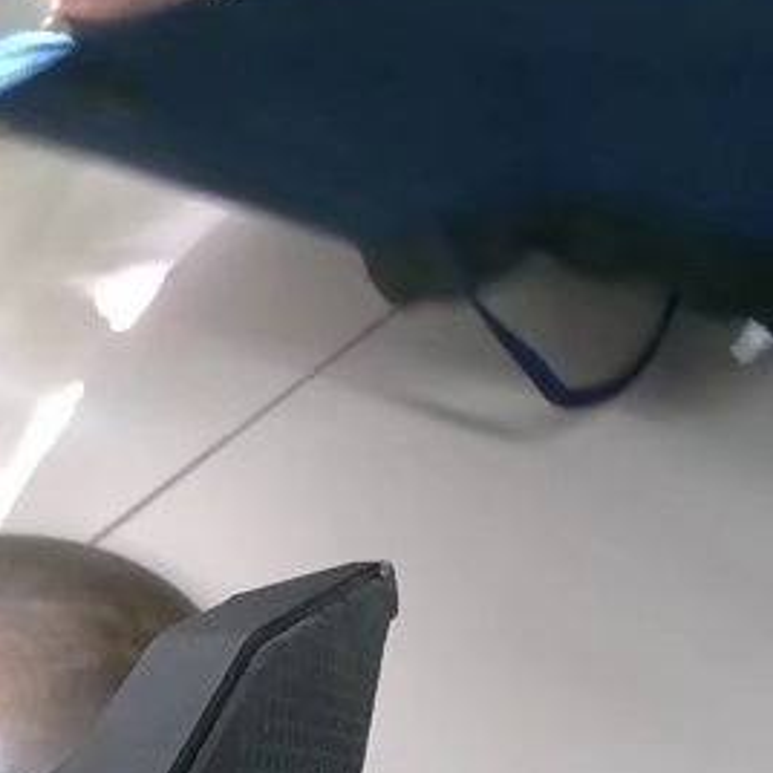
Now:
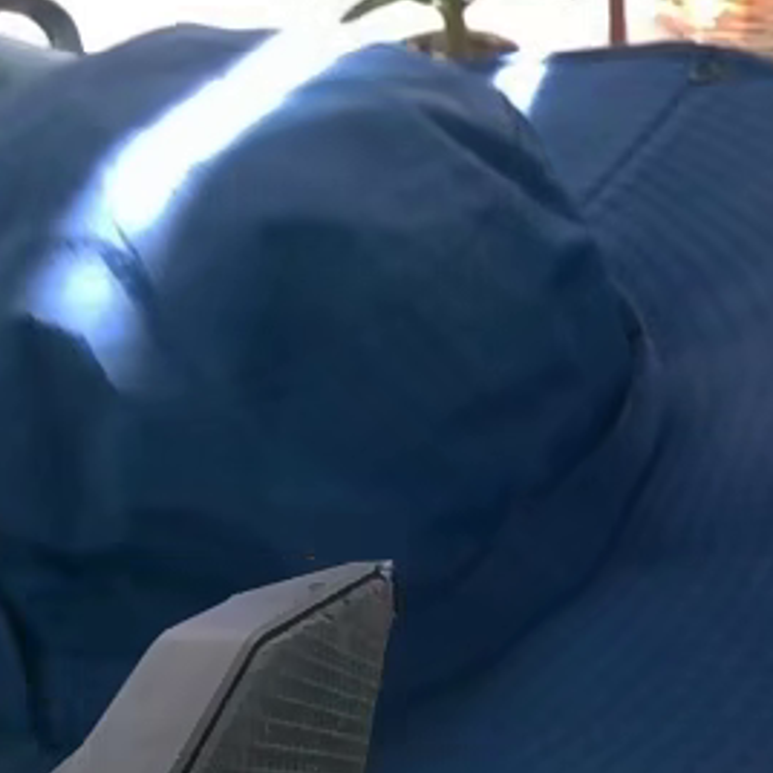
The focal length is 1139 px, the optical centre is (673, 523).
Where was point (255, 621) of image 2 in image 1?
on the gripper
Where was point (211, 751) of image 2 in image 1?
on the gripper
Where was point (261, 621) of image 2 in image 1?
on the gripper
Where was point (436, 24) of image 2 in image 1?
out of view
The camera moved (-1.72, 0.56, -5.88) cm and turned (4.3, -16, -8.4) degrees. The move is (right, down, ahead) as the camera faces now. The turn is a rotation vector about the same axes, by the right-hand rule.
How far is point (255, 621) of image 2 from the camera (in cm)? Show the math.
Match in image 1: it moves with the camera, so can't triangulate
Depth by eye ≈ 8.2 cm
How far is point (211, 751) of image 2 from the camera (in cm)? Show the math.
Match in image 1: it moves with the camera, so can't triangulate
Depth by eye ≈ 6.8 cm
